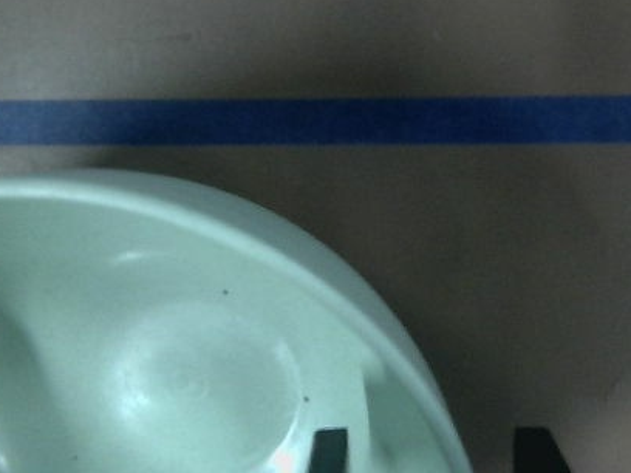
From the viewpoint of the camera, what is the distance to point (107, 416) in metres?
0.185

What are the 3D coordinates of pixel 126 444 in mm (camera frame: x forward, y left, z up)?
(187, 47, -52)

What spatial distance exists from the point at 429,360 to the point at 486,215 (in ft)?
0.126

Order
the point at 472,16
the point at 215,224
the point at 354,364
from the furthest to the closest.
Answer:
the point at 354,364 → the point at 472,16 → the point at 215,224

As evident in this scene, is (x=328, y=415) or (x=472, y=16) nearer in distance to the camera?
(x=472, y=16)

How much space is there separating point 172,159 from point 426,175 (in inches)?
2.20

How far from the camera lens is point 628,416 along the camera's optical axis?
165mm

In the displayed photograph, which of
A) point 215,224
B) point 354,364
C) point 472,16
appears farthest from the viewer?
point 354,364

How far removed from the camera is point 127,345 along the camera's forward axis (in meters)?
0.176

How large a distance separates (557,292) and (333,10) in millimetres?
79

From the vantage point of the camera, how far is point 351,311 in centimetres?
10.2

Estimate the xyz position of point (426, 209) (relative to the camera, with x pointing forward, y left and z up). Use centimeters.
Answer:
(15.5, -2.4, 0.6)

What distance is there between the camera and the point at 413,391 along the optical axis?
0.105 meters

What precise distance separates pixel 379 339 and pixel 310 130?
2.49 inches

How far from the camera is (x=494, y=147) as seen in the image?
5.81 inches

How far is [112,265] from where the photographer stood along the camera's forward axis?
165mm

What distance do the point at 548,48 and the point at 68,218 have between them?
0.334ft

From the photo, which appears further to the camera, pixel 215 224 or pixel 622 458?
pixel 622 458

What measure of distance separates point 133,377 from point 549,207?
4.18 inches

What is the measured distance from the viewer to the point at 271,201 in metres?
0.160

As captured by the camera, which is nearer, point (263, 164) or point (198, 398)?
point (263, 164)

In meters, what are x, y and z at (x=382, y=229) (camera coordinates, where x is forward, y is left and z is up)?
(0.158, -0.015, 0.002)

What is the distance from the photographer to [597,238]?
0.151 m
